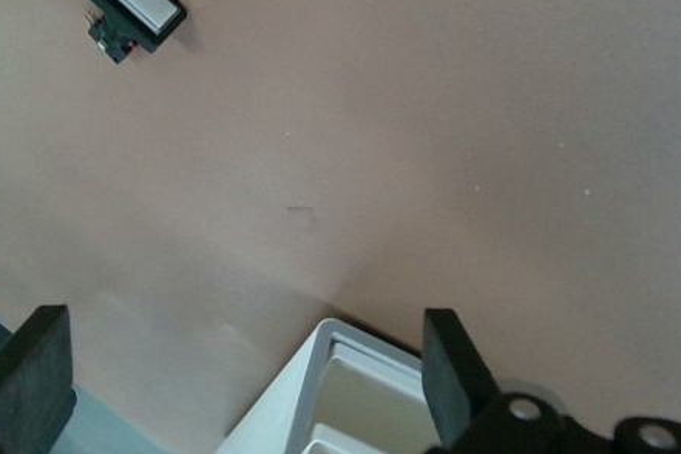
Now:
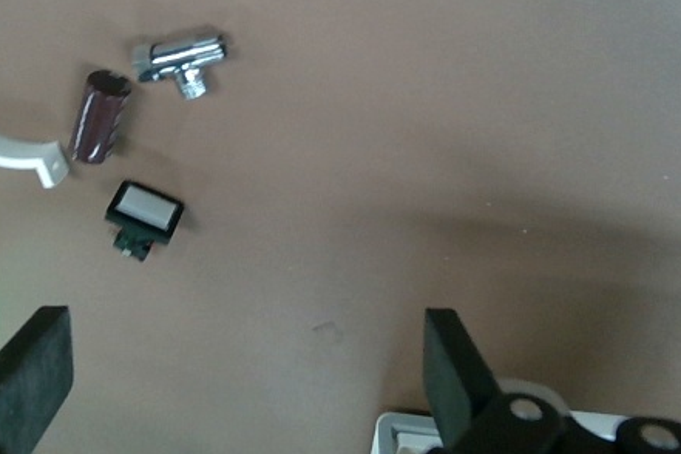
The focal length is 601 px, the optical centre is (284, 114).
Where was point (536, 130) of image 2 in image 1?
[678, 75]
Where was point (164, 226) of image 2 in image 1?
[155, 29]
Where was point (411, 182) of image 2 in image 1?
[480, 84]
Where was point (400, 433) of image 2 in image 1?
[339, 343]
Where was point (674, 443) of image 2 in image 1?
on the gripper
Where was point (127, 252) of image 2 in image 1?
[102, 45]
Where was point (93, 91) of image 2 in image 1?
out of view
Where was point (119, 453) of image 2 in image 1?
[40, 252]
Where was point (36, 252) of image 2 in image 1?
out of view
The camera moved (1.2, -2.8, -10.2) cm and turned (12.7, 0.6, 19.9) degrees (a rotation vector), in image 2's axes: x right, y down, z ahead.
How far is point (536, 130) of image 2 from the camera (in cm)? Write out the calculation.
In image 1: (678, 75)
Lens distortion: small
With the camera's turn undone = (678, 75) rotated by (-12.7, -0.6, -19.9) degrees = (650, 77)
Parallax in x = 650 − 536 = 114 px
Pixels from centre = 650 − 284 = 366 px
Depth = (focal length × move right − pixels from centre × move ahead) ÷ parallax = (601 × 1.2 − 366 × (-10.2)) ÷ 114 = (721.2 − (-3733.2)) ÷ 114 = 4454.4 ÷ 114 = 39.1 cm
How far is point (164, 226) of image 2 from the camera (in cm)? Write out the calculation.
In image 1: (155, 29)
Lens distortion: small
With the camera's turn undone = (155, 29) rotated by (-12.7, -0.6, -19.9) degrees = (150, 210)
Parallax in y = 210 − 226 = -16 px
Pixels from centre = 210 − 114 = 96 px
Depth = (focal length × move down − pixels from centre × move ahead) ÷ parallax = (601 × (-2.8) − 96 × (-10.2)) ÷ (-16) = (-1682.8 − (-979.2)) ÷ (-16) = -703.6 ÷ (-16) = 44.0 cm
